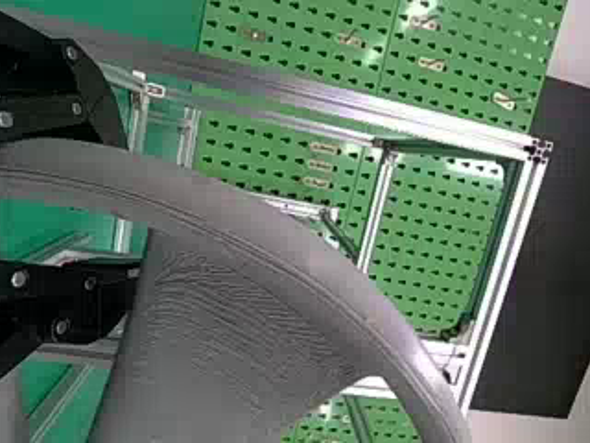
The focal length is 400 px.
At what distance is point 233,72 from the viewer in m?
0.284

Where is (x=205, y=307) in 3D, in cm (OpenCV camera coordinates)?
(-2.6, 2.5, 11.6)

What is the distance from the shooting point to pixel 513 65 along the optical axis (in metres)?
1.141

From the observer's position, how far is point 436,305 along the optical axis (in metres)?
1.272

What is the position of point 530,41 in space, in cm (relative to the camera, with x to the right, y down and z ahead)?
(69.3, -53.0, 113.1)

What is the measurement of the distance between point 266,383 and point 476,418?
1.723m

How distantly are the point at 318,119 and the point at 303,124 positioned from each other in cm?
45.2

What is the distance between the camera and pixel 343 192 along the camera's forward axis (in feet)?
3.844

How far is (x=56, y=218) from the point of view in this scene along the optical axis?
47.2 cm

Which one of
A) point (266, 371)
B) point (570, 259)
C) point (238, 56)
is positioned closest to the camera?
point (266, 371)

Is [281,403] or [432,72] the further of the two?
[432,72]

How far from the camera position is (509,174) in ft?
1.102

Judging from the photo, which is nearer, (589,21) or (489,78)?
(489,78)

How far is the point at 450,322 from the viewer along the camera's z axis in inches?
50.74

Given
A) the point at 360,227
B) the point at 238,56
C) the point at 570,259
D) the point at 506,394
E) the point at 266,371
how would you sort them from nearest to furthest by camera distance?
the point at 266,371 → the point at 238,56 → the point at 360,227 → the point at 570,259 → the point at 506,394

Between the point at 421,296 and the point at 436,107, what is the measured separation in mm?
585

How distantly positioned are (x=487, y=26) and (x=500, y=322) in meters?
0.981

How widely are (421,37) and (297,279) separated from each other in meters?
1.193

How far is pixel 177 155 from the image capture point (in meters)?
1.077

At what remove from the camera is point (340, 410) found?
1.317m

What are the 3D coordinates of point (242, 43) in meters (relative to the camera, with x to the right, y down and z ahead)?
(-0.138, -0.474, 1.069)

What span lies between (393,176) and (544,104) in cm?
56.7

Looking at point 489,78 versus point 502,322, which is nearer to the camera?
point 489,78
